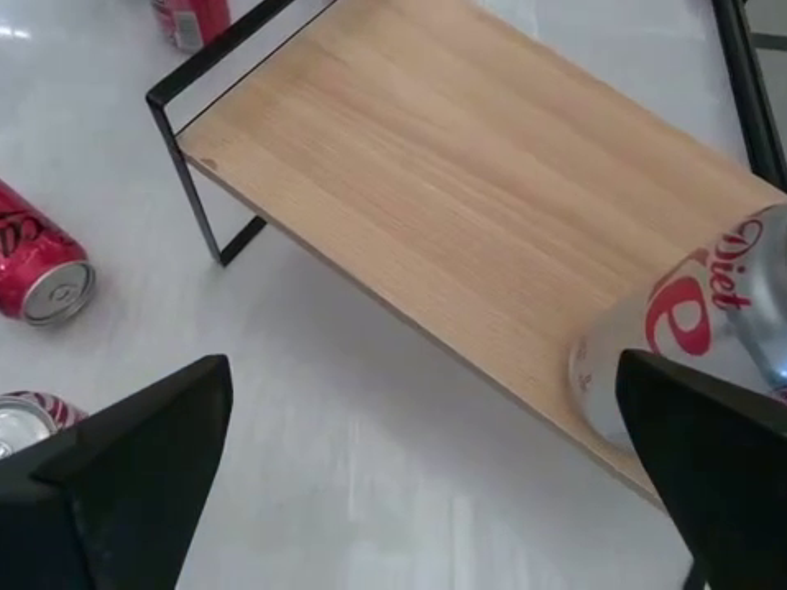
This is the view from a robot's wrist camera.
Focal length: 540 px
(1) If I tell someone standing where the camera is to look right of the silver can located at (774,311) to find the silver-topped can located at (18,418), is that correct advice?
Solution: no
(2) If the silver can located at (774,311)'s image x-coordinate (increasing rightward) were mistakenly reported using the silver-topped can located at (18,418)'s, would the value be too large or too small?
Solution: too small
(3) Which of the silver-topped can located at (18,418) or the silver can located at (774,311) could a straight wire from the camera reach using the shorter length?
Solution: the silver can
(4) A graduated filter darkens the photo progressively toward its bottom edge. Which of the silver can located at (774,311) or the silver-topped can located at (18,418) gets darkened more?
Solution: the silver-topped can
